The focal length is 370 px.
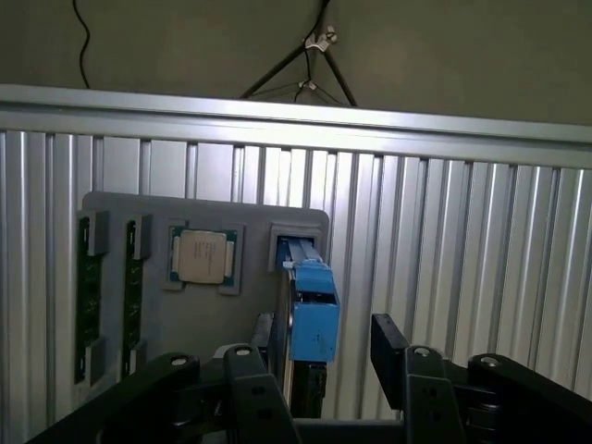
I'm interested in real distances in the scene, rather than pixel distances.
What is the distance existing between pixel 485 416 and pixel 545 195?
0.965 feet

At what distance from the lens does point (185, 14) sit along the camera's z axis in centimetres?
107.3

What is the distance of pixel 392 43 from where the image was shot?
1.12 metres

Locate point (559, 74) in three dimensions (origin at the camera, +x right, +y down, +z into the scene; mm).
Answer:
(836, -481, 1142)

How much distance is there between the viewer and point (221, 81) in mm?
1085

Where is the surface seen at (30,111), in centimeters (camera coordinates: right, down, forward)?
(-21.7, -9.3, 29.4)

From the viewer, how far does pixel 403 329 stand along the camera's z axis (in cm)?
32.3

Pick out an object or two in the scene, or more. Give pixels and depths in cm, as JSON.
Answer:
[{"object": "square silver chip", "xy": [204, 256], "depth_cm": 28.5}]

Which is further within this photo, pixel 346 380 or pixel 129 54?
pixel 129 54

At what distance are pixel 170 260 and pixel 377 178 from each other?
0.18 m

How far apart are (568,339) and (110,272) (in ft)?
1.34

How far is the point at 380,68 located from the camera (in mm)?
1120

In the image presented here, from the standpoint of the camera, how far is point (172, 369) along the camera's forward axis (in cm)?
9.4

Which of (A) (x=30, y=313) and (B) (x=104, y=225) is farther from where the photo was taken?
(A) (x=30, y=313)

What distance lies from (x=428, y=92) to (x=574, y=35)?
50.5 cm

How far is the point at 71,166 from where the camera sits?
300mm

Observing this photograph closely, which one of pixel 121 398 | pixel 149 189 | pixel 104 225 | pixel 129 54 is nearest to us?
pixel 121 398

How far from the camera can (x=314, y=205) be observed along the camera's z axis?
0.31m
